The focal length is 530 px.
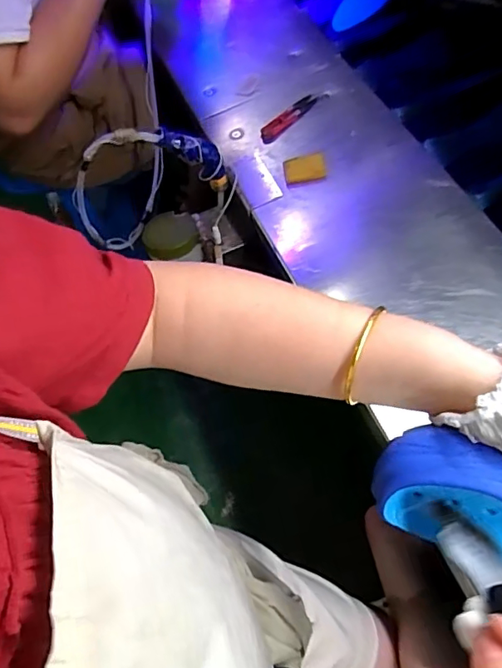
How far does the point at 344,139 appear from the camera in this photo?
28.22 inches

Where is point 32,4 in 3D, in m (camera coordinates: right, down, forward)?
(-0.296, -0.447, 0.713)

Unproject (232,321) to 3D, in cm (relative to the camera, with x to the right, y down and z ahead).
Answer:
(-1.1, -0.8, 32.1)

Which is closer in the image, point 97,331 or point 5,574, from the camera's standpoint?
point 5,574

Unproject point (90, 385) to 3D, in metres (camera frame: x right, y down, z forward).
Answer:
(-0.092, 0.030, 0.303)

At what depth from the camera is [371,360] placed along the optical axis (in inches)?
11.78

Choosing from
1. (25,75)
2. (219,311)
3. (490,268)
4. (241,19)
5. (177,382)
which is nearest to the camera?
(219,311)

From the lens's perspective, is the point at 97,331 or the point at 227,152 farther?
the point at 227,152

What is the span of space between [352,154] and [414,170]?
0.082 m

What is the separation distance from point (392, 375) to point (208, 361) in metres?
0.116

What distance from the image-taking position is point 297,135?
2.416 feet

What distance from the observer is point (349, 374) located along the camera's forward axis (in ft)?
0.996

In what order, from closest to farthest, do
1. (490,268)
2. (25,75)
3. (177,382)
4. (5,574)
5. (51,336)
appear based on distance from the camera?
(5,574), (51,336), (490,268), (25,75), (177,382)

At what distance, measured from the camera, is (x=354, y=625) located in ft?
1.916

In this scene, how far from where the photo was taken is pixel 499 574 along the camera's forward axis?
27.1 cm

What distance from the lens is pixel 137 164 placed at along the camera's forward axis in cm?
102.0

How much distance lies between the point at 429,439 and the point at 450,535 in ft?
0.169

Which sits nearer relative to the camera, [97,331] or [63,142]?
[97,331]

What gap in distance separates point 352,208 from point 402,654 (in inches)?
20.47

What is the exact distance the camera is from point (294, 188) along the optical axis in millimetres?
693

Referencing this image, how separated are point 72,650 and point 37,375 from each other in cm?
12.7

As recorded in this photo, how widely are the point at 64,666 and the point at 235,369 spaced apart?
19.6 cm

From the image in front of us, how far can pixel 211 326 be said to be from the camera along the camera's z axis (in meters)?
0.323
